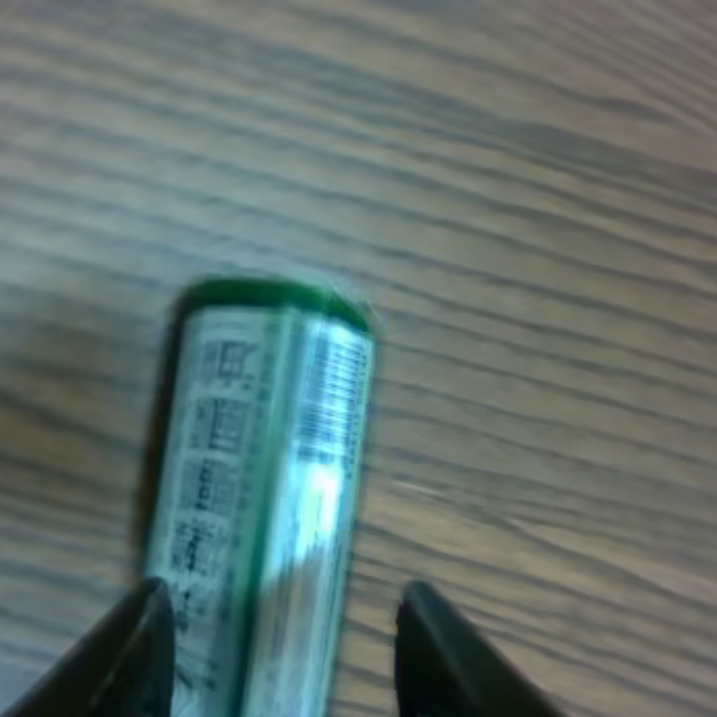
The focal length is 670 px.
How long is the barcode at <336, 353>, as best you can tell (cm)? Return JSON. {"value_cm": 2.4}
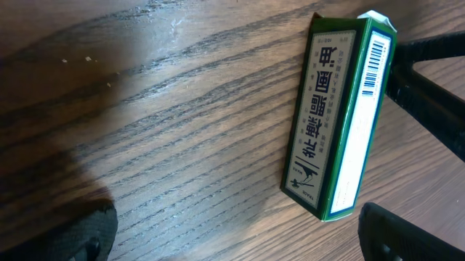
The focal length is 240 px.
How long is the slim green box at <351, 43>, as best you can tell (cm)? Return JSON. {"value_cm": 9.2}
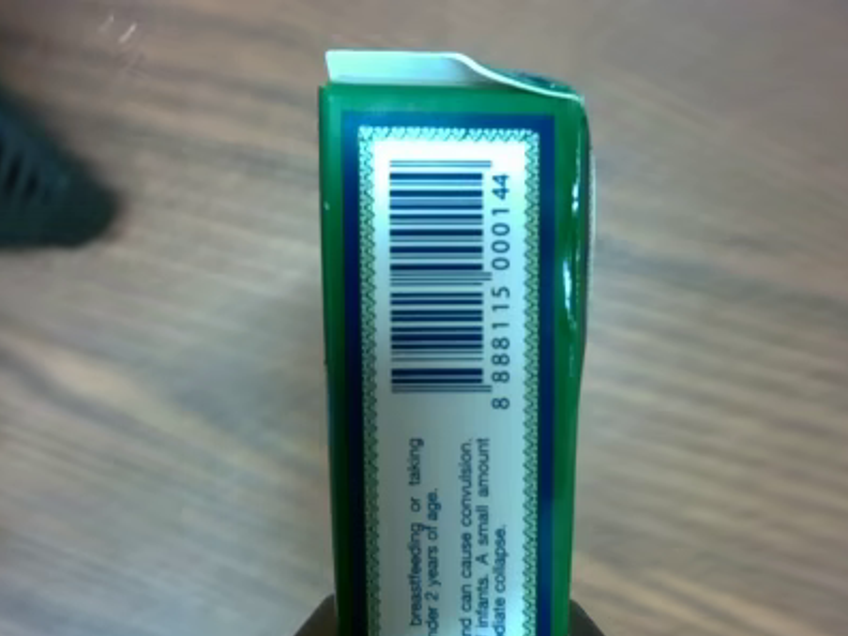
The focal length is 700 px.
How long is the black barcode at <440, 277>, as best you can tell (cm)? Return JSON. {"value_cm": 2.2}
